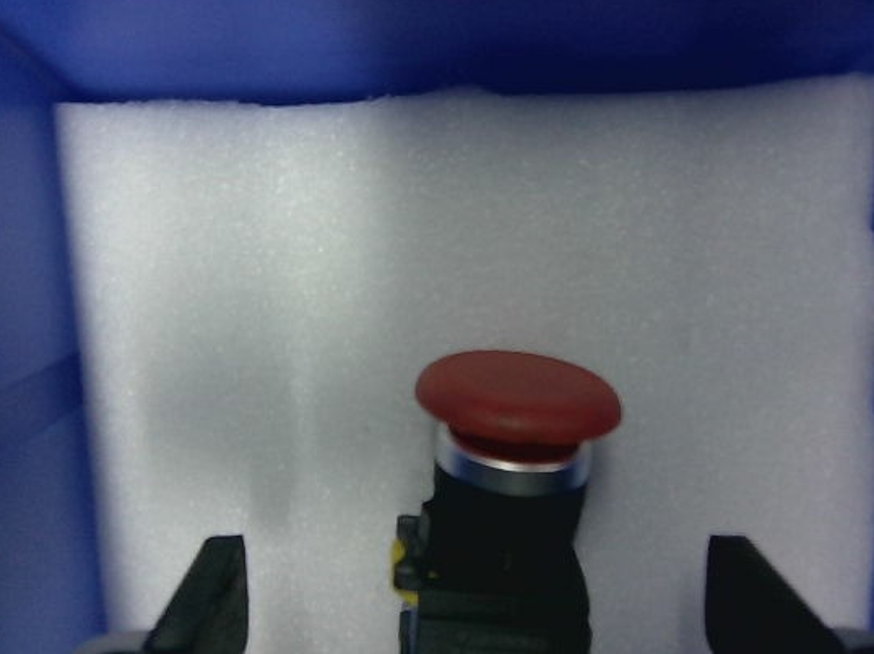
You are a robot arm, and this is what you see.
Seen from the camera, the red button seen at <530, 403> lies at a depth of 16.0 centimetres.
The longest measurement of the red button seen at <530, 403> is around 4.5 centimetres.
